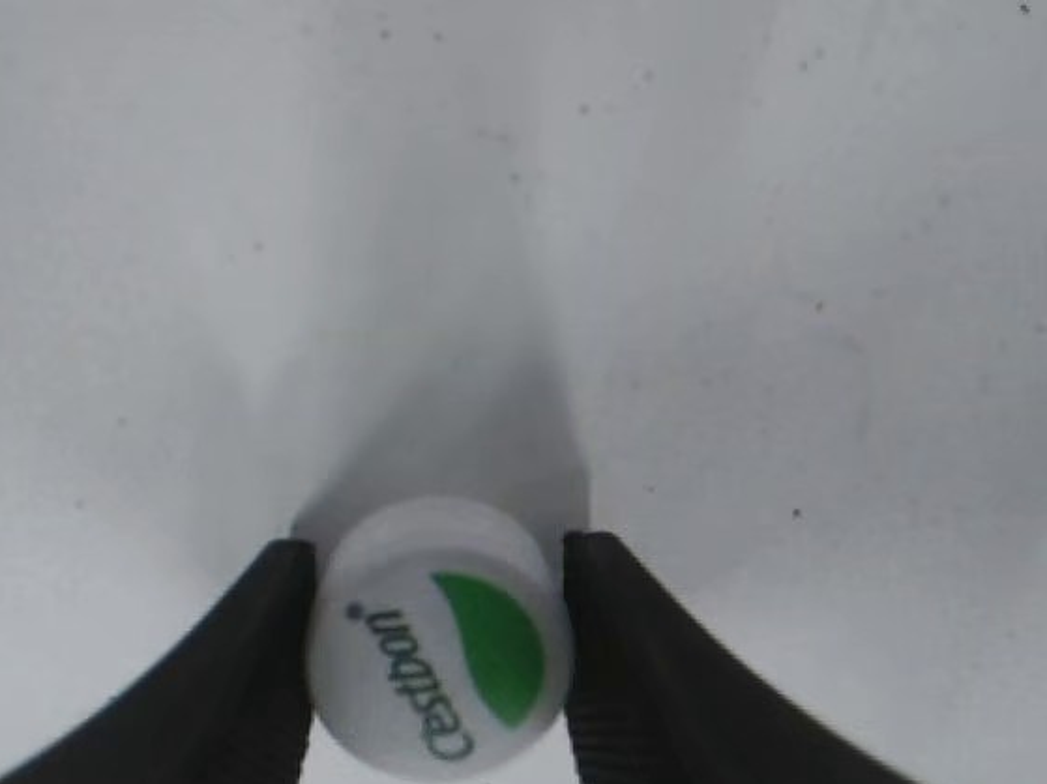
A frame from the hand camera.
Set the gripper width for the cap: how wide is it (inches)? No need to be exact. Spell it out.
One inch.

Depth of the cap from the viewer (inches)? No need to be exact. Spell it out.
Four inches.

